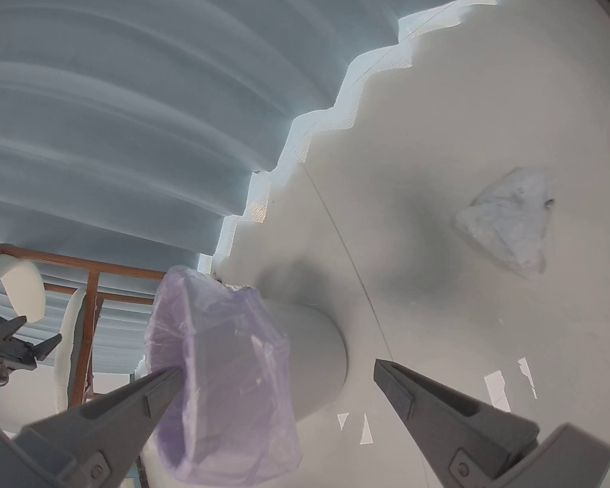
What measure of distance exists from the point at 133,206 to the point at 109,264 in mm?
181

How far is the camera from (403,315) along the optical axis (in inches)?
9.81

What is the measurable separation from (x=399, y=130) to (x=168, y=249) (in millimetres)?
773

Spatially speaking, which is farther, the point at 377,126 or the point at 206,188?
the point at 206,188

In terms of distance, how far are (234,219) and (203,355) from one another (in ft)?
1.966

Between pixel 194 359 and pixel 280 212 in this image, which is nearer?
pixel 194 359

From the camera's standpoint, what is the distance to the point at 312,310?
33.5cm

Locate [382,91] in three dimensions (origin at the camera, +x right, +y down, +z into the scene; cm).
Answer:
(16.1, -30.8, 36.4)

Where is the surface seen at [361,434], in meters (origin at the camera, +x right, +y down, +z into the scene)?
(0.091, 0.266, 0.221)

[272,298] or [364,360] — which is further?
[272,298]

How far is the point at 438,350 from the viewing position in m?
0.205

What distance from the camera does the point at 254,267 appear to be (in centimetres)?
51.6

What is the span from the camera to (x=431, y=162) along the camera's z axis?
0.893 ft

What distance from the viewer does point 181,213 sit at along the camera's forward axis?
578 mm

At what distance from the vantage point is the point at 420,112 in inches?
11.70

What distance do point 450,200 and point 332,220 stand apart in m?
0.195

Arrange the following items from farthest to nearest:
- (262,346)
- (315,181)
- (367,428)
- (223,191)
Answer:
(223,191), (315,181), (367,428), (262,346)

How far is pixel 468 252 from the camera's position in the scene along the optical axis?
0.703 feet

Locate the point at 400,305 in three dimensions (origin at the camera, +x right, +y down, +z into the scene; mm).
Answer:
(128, 77, 255)

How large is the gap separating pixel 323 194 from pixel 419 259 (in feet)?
0.737

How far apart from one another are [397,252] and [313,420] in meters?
0.305

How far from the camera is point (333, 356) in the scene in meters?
0.261

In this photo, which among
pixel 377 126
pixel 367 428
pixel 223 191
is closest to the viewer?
pixel 367 428
